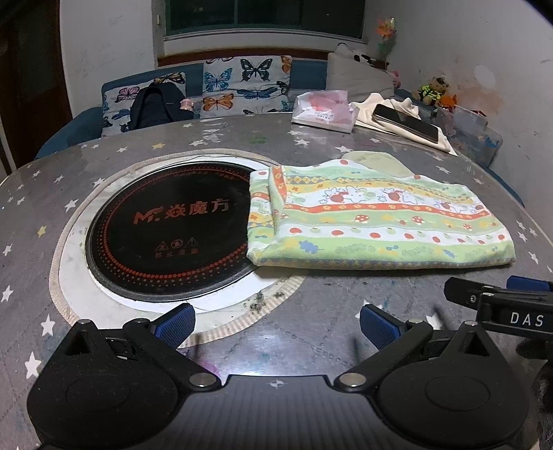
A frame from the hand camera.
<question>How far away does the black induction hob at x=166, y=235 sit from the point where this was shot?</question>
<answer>243mm.</answer>
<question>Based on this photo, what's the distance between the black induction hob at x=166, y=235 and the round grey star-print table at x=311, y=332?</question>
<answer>169mm.</answer>
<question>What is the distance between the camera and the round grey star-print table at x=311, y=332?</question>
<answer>173mm.</answer>
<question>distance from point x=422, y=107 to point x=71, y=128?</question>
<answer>2261mm.</answer>
